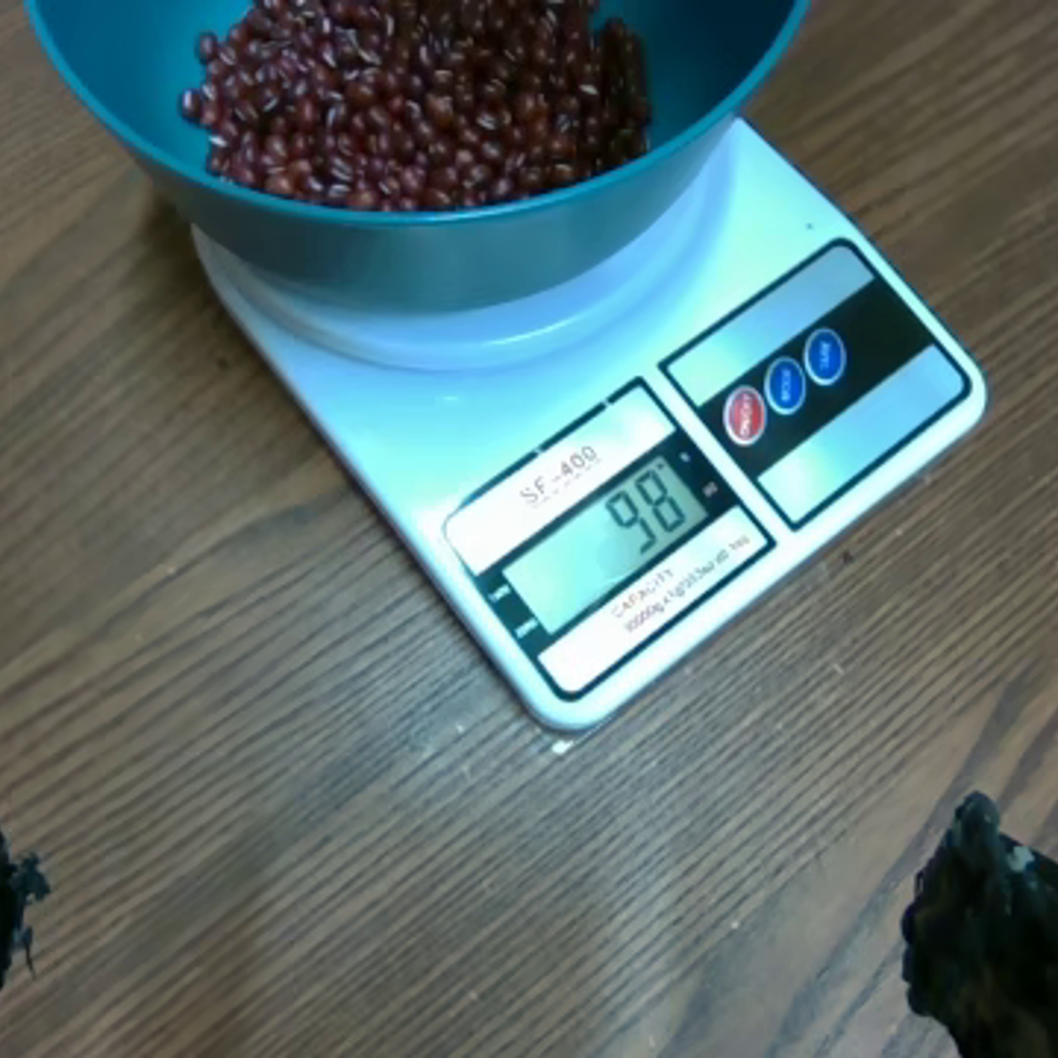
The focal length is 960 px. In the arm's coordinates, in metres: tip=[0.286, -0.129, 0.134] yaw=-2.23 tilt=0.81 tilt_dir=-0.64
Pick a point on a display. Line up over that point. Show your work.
Display: pixel (636, 518)
Where the gripper would land: (490, 880)
Offset right in the image ≈ 0.036 m
Offset up in the image ≈ 0.085 m
Image right, in the arm's axes = (cos(yaw), sin(yaw)) = (cos(-2.23), sin(-2.23)) = (-0.612, -0.790)
Image up, in the arm's axes = (-sin(yaw), cos(yaw)) = (0.790, -0.612)
Move = offset right × image right + offset up × image up = 0.036 × (-0.612, -0.790) + 0.085 × (0.790, -0.612) = (0.045, -0.080) m
Target = tip + move = (0.286, -0.129) + (0.045, -0.080) = (0.331, -0.209) m
Length of the move = √(0.045² + (-0.080)²) = 0.092 m
Lined up to begin with (within 0.02 m)? 0.092 ≥ 0.02, so no
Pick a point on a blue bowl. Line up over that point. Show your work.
Blue bowl: pixel (465, 260)
Where the gripper would land: (490, 880)
Offset right in the image ≈ -0.005 m
Offset up in the image ≈ 0.114 m
Image right, in the arm's axes = (cos(yaw), sin(yaw)) = (cos(-2.23), sin(-2.23)) = (-0.612, -0.790)
Image up, in the arm's axes = (-sin(yaw), cos(yaw)) = (0.790, -0.612)
Move = offset right × image right + offset up × image up = -0.005 × (-0.612, -0.790) + 0.114 × (0.790, -0.612) = (0.093, -0.066) m
Target = tip + move = (0.286, -0.129) + (0.093, -0.066) = (0.379, -0.195) m
Length of the move = √(0.093² + (-0.066)²) = 0.114 m
Lined up to begin with (within 0.02 m)? 0.114 ≥ 0.02, so no
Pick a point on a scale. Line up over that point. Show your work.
Scale: pixel (689, 407)
Where the gripper would land: (490, 880)
Offset right in the image ≈ 0.051 m
Offset up in the image ≈ 0.115 m
Image right, in the arm's axes = (cos(yaw), sin(yaw)) = (cos(-2.23), sin(-2.23)) = (-0.612, -0.790)
Image up, in the arm's axes = (-sin(yaw), cos(yaw)) = (0.790, -0.612)
Move = offset right × image right + offset up × image up = 0.051 × (-0.612, -0.790) + 0.115 × (0.790, -0.612) = (0.060, -0.111) m
Target = tip + move = (0.286, -0.129) + (0.060, -0.111) = (0.346, -0.240) m
Length of the move = √(0.060² + (-0.111)²) = 0.126 m
Lined up to begin with (within 0.02 m)? 0.126 ≥ 0.02, so no
